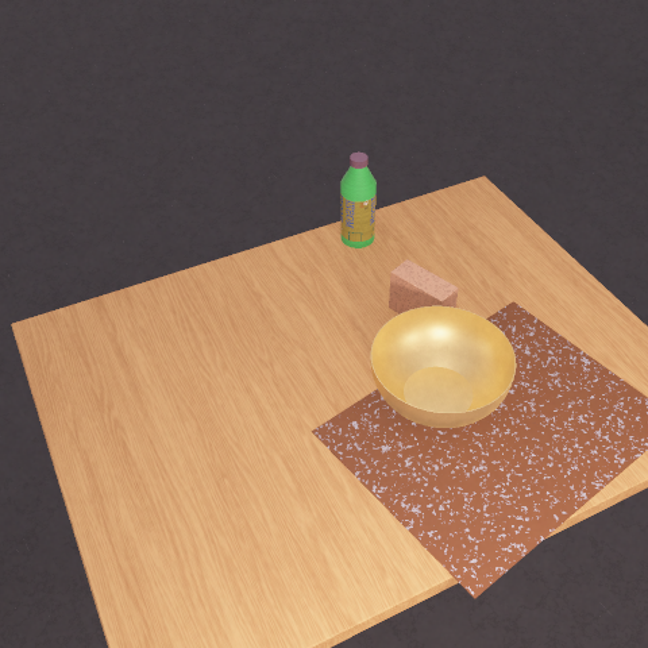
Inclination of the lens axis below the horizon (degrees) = 45
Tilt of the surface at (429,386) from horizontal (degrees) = 0
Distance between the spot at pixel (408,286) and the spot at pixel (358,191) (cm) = 20
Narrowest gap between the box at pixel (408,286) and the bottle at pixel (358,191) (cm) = 14
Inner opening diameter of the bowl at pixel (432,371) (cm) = 20
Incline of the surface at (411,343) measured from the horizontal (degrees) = 50
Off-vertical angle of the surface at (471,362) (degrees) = 50
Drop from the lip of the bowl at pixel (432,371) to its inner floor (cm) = 8
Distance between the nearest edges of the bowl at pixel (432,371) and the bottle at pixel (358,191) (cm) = 26
